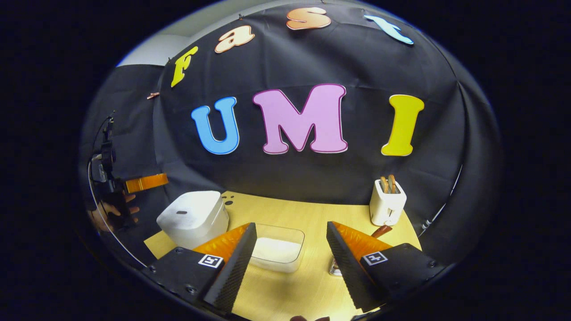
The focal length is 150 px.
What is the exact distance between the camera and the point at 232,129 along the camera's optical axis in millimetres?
611

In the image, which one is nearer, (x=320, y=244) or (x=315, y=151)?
(x=320, y=244)

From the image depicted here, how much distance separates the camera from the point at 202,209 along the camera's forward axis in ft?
1.404

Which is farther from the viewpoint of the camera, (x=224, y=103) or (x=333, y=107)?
(x=224, y=103)

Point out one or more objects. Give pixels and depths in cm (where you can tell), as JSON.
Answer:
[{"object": "cooker", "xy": [192, 216], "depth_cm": 38.2}, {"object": "white toaster-like box", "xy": [387, 203], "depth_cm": 42.6}, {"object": "reddish-brown wooden handle", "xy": [382, 231], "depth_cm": 26.7}, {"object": "table", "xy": [285, 214], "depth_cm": 68.2}, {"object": "metal holder", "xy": [334, 267]}]

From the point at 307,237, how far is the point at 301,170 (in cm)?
33.8

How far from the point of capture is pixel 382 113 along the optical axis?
1.402ft

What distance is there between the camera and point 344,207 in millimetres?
673

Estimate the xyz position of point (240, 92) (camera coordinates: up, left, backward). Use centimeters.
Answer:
(35.0, 20.1, -52.1)

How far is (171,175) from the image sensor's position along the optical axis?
0.793 meters

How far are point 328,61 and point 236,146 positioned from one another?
0.596m

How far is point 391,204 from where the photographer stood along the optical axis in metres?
0.416

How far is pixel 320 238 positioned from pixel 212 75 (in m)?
0.965

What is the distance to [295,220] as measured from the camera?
0.622 m

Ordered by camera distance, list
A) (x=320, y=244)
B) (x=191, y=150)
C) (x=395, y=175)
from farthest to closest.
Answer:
(x=191, y=150), (x=395, y=175), (x=320, y=244)

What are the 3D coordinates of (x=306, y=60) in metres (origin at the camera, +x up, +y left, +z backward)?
(0.450, -0.075, -0.402)

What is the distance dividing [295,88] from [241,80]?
0.808 feet

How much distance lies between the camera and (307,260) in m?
0.378
